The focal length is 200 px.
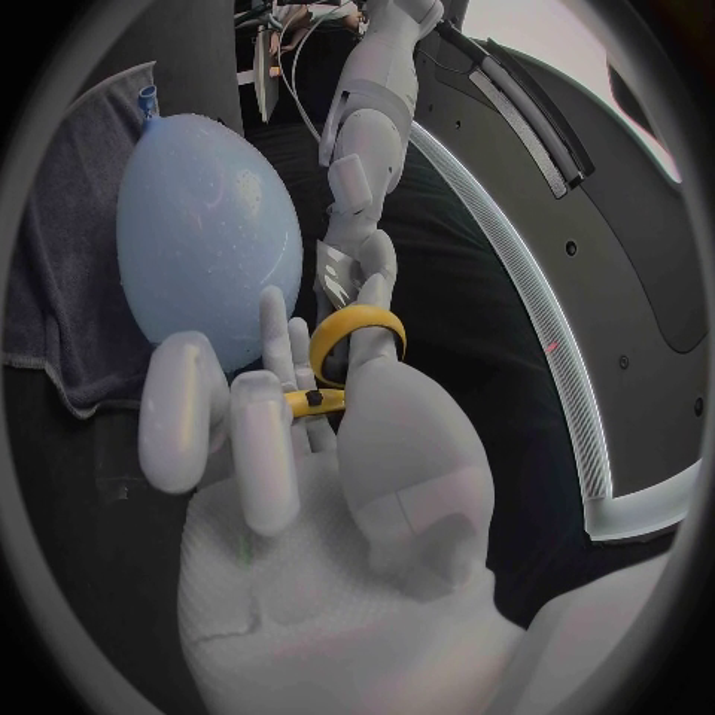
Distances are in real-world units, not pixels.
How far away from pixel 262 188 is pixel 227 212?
0.034m

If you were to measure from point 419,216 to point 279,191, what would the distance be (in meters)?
1.420

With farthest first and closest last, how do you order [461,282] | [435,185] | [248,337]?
[435,185] > [461,282] > [248,337]

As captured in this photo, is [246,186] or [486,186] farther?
[486,186]

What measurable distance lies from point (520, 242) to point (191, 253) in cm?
171.5

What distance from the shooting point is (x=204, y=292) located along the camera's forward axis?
0.338 feet

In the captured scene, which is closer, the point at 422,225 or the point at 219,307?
the point at 219,307

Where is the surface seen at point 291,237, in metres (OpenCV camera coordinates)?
(-0.050, -0.078, 0.148)

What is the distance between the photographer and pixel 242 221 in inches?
4.15

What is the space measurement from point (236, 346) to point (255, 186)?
9.5 centimetres

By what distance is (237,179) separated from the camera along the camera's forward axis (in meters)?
0.097

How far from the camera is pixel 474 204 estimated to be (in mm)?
1376

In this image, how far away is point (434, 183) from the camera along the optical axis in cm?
153.9

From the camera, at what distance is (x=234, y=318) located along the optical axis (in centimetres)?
12.5

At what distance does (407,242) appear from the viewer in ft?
3.679

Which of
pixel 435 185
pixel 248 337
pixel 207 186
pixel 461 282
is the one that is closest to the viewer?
pixel 207 186

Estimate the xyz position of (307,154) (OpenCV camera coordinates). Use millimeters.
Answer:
(-408, -1486, 1448)

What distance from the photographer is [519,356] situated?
37.14 inches

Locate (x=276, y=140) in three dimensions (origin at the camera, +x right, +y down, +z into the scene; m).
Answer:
(-0.830, -1.894, 1.606)

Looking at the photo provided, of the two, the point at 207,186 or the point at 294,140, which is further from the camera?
the point at 294,140

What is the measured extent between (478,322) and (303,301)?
3.071 feet

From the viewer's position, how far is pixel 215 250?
9.8cm

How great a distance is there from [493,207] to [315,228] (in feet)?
4.587
